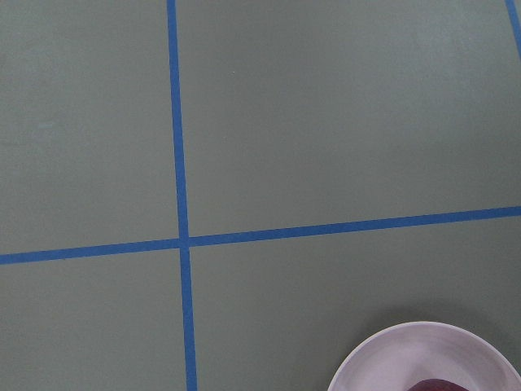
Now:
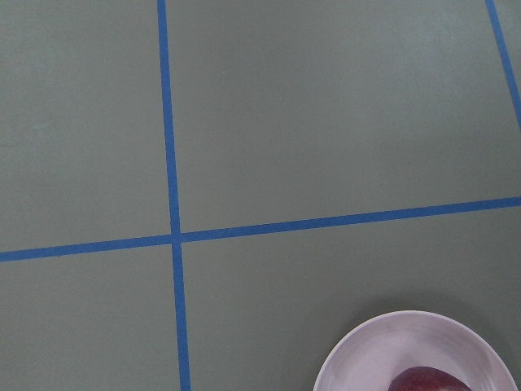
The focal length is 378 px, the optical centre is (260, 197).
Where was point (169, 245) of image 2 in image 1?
[177, 250]
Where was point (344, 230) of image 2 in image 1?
[357, 236]
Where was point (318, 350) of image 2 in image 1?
[328, 360]
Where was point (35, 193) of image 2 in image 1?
[40, 194]
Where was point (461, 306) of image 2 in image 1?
[475, 317]
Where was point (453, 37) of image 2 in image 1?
[471, 38]
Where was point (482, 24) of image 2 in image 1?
[502, 24]
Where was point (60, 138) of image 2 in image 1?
[66, 138]
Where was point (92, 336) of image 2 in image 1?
[98, 342]
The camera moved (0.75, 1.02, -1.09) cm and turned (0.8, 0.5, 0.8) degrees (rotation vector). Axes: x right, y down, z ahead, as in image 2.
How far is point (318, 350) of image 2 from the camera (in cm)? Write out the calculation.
Match in image 1: (328, 360)
Lens distortion: small
Corrected for the turn = (328, 360) rotated by (-0.8, -0.5, -0.8) degrees = (327, 365)
Disparity in y = 365 − 350 = 15 px
Pixels from centre = 365 − 197 = 168 px
Depth = (focal length × move down − pixels from centre × move ahead) / disparity = (378 × 1.02 − 168 × (-1.09)) / 15 = (385.56 − (-183.12)) / 15 = 568.68 / 15 = 37.9 cm
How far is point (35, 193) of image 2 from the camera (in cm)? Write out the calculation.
Match in image 1: (40, 194)
Lens distortion: small
Corrected for the turn = (40, 194) rotated by (-0.8, -0.5, -0.8) degrees = (36, 202)
Disparity in y = 202 − 193 = 9 px, too small to triangulate
Depth by eye ≈ 41.7 cm
